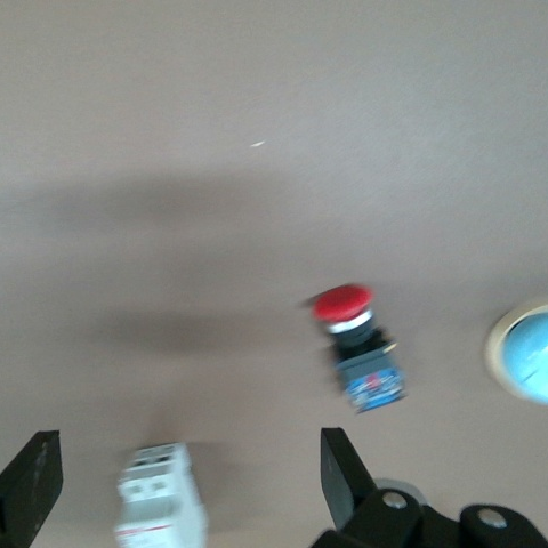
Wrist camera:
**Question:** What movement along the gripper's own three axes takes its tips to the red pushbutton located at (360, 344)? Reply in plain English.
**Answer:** For the jaws to reach the red pushbutton located at (360, 344), they need to travel 102 millimeters to the right, 2 millimeters up and 120 millimeters forward.

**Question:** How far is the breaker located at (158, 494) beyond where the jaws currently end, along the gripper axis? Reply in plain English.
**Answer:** Depth-wise, along the approach, the breaker located at (158, 494) lies in front of the fingers by 127 millimeters.

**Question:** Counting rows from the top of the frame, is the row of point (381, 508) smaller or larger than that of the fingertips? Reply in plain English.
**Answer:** The row number is larger for point (381, 508).

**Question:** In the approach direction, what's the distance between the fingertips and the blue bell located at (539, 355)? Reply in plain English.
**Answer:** Along where the gripper points, the separation between its tips and the blue bell located at (539, 355) is 103 millimeters.

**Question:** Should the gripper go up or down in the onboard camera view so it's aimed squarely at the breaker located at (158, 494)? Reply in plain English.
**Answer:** Seen from the hand camera, aiming at the breaker located at (158, 494) calls for a shift down.

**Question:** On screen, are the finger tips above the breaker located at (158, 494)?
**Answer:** Yes.

